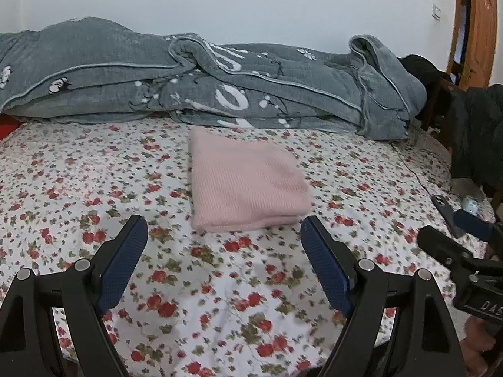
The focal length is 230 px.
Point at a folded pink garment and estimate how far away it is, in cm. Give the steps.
Position in the image: (246, 185)
Edges: (188, 179), (306, 180)
Span in the image = √((306 - 188)² + (180 - 179)²) = 118 px
True span ≈ 20.2 cm
Depth = focal length · true span / span in the image = 230 · 20.2 / 118 = 39.4 cm
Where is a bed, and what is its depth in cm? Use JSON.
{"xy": [42, 197], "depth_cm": 34.9}
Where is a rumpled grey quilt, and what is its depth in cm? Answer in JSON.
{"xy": [154, 78], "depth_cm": 60.1}
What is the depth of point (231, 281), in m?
0.274
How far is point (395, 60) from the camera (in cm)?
61.2
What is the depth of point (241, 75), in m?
0.635
